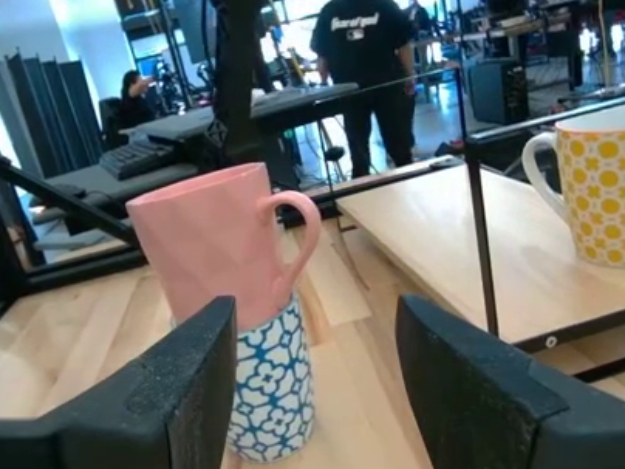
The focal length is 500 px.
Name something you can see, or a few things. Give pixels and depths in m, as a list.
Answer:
- table (379, 364): 0.414 m

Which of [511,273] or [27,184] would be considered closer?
[511,273]

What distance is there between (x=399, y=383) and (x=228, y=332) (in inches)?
12.74

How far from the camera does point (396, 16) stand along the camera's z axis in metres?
2.622

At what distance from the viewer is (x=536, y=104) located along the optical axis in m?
4.095

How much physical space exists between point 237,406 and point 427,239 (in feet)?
0.898

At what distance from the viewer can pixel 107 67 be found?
4.417 meters

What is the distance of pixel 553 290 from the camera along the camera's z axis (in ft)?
1.248

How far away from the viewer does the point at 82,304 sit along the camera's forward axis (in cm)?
66.2

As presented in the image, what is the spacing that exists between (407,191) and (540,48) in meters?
4.047

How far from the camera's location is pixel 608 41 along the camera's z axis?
12.518ft

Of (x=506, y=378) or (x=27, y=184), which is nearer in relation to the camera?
(x=506, y=378)

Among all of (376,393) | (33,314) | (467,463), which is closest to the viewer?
(467,463)

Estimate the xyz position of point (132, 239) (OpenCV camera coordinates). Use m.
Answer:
(-0.269, 0.007, 0.729)

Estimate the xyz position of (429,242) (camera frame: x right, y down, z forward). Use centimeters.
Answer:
(11.3, 0.7, 50.0)

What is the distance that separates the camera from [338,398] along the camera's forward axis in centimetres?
38.6

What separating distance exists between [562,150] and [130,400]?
39.0cm

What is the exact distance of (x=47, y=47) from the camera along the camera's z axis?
4267 mm
